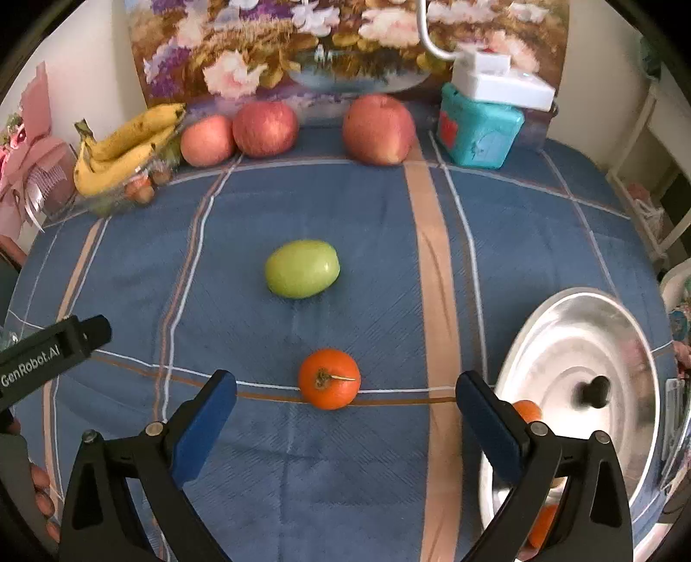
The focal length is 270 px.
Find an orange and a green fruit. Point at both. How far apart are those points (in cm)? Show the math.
Orange: pixel (329, 375), depth ≈ 13.8 cm
Green fruit: pixel (301, 268), depth ≈ 16.6 cm
Difference across the image ≈ 6.3 cm
Depth difference = 16.6 − 13.8 = 2.8 cm
Distance = √(difference across the image² + depth difference²) = √(6.3² + 2.8²) = 6.9 cm
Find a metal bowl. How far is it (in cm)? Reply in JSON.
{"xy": [560, 352], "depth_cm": 16.0}
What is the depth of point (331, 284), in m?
0.193
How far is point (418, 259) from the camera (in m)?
0.195
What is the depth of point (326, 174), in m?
0.244
